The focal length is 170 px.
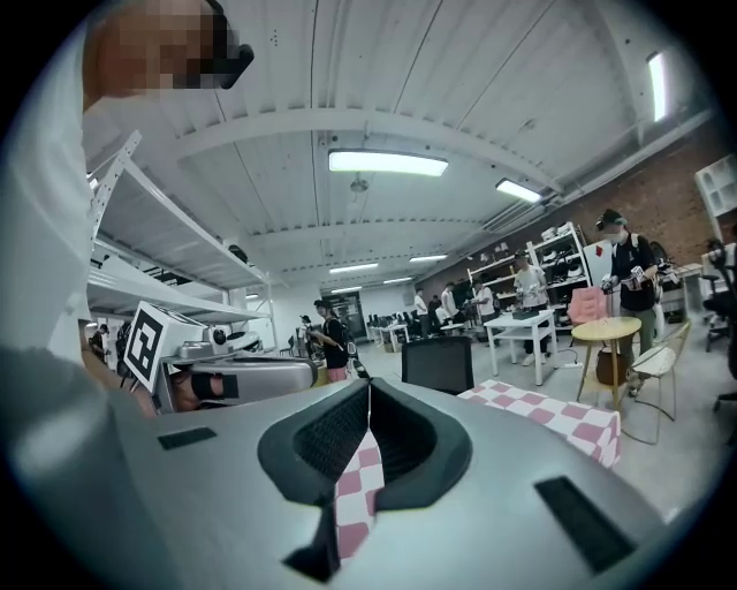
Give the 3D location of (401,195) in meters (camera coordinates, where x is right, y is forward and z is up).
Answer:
(0.488, 2.429, 1.505)

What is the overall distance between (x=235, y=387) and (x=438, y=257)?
16.532 ft

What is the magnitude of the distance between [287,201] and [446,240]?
3.970 meters

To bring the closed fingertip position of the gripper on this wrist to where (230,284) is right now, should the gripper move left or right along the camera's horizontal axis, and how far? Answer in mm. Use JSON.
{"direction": "left", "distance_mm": 1577}

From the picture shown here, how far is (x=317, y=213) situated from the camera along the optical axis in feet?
8.172

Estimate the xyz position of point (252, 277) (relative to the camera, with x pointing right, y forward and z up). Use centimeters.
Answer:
(-122.5, 163.4, 17.8)

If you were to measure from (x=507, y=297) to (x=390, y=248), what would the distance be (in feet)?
10.747

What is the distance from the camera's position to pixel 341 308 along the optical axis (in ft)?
16.046

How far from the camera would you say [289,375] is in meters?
0.130

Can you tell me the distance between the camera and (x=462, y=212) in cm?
319.3

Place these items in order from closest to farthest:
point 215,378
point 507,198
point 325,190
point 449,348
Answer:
1. point 215,378
2. point 449,348
3. point 325,190
4. point 507,198

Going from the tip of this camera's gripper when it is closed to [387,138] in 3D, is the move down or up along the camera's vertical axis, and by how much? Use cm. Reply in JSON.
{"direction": "up", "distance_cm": 162.1}

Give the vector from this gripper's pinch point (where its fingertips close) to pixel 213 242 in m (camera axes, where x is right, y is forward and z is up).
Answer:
(-0.998, 0.775, 0.386)

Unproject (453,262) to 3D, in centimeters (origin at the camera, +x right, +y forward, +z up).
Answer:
(248.3, 483.4, 94.5)

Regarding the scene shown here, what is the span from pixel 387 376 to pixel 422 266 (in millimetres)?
3292

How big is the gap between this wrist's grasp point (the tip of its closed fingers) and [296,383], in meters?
0.064

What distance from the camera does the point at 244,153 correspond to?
3.873 feet

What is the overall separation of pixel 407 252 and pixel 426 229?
4.687 feet

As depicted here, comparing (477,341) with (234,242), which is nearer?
(234,242)

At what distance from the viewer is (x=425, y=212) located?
302.2cm

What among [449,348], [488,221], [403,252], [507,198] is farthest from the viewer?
[403,252]

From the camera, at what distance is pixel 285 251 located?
3.370 metres

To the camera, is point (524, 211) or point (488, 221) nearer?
point (524, 211)

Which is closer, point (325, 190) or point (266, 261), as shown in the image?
point (325, 190)

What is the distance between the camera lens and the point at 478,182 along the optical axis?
224.1 centimetres

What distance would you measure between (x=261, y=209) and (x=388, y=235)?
8.191 ft

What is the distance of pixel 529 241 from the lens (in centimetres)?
304.3
